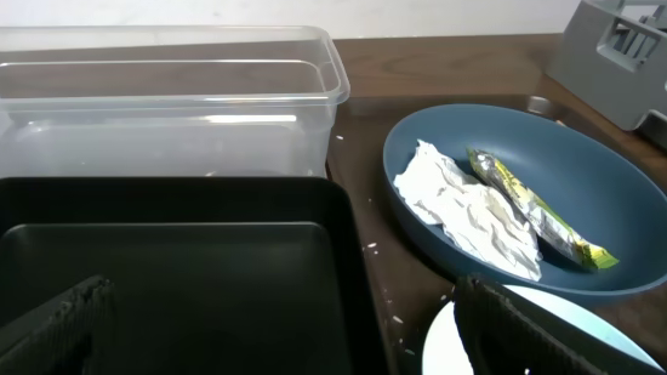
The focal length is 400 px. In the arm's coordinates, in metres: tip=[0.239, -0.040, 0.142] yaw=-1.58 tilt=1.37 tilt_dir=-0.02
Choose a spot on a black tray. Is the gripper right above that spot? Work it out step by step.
Black tray: at (136, 278)
Where the gripper would land: below the picture
Gap right in the picture ≈ -0.093 m
Gap up in the picture ≈ 0.106 m
Picture right, in the arm's axes = (cos(yaw), sin(yaw)) = (cos(-1.58), sin(-1.58)) = (-0.009, -1.000)
Picture up, in the arm's axes = (-sin(yaw), cos(yaw)) = (1.000, -0.009)
Move = gap right × picture right + gap up × picture up = -0.093 × (-0.009, -1.000) + 0.106 × (1.000, -0.009) = (0.107, 0.092) m
Goal = tip + move = (0.239, -0.040) + (0.107, 0.092) = (0.346, 0.052) m
Distance to move = √(0.107² + 0.092²) = 0.141 m
Lined up (within 0.02 m)? 0.141 ≥ 0.02, so no
